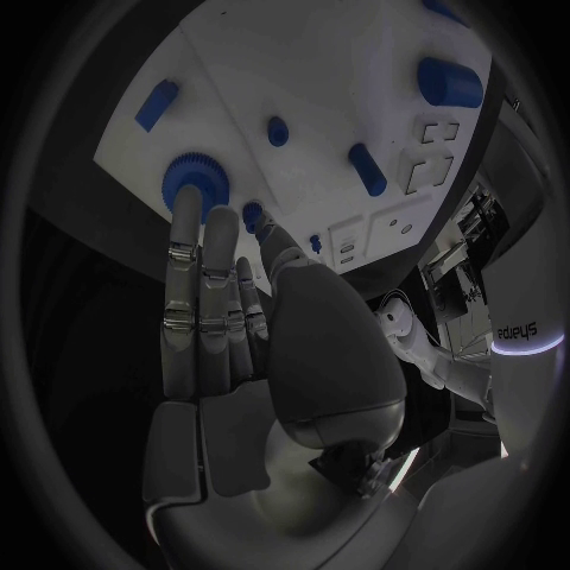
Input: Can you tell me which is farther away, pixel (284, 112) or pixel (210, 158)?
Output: pixel (210, 158)
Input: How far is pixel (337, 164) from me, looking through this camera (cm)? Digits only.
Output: 12.0
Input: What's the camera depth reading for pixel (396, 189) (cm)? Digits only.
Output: 16.3
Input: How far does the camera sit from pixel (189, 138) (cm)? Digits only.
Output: 9.0
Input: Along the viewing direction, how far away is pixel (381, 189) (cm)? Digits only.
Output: 9.8
